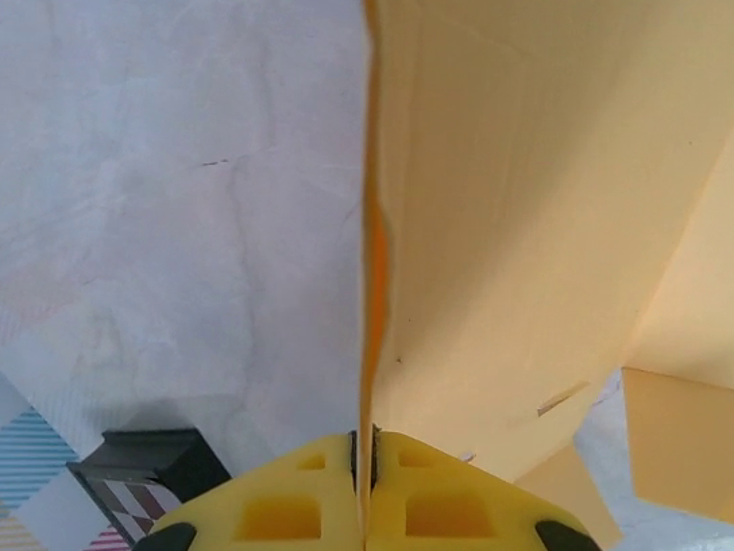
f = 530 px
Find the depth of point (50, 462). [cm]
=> 63.7 cm
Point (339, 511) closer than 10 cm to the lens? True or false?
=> true
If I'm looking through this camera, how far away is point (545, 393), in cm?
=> 19.8 cm
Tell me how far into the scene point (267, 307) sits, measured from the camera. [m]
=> 0.278 m
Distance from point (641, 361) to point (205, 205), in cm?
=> 20.2 cm
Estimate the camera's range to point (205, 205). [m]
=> 0.262 m
